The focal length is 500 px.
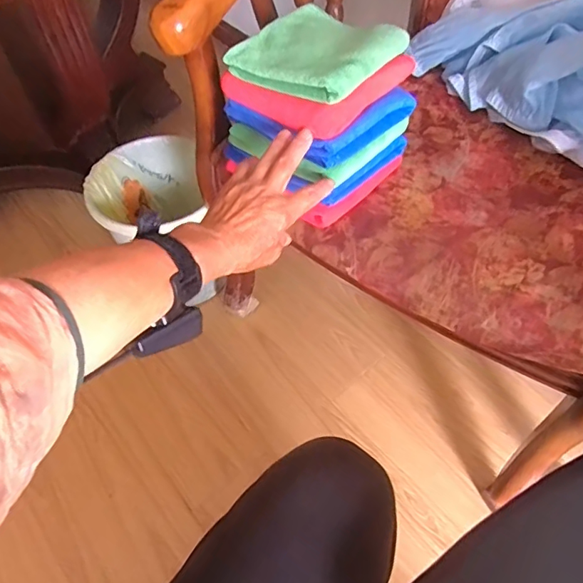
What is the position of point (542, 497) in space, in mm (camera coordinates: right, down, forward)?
(187, 153, 371)

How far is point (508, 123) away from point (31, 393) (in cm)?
69.5

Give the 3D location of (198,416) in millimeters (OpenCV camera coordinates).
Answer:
(-175, 235, 936)

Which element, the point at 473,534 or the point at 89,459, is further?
the point at 89,459

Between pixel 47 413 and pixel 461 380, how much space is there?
0.841 meters

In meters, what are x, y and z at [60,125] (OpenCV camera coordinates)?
(-0.502, -0.361, 1.080)

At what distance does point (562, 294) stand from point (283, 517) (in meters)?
0.364

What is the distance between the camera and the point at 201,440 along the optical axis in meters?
0.915

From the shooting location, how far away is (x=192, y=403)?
0.945 m

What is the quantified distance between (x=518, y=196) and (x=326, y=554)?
493 millimetres

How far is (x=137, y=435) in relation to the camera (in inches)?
35.74

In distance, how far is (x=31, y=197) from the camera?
131.2 centimetres

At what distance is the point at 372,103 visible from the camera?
0.551 m

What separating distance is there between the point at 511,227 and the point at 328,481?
0.382 m

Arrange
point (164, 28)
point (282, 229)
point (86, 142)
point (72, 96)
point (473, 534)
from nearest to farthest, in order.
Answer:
point (473, 534) < point (282, 229) < point (164, 28) < point (72, 96) < point (86, 142)

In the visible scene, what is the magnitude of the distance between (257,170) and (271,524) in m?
0.327

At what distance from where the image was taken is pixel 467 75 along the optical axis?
28.58 inches

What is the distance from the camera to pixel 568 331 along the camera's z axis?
1.637 feet

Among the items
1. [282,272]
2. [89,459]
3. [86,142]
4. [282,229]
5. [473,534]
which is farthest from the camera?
[86,142]

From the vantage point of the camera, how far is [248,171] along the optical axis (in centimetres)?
51.6

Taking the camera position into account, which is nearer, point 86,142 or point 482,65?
point 482,65

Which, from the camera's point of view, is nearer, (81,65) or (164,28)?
(164,28)

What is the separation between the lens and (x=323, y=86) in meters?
0.500
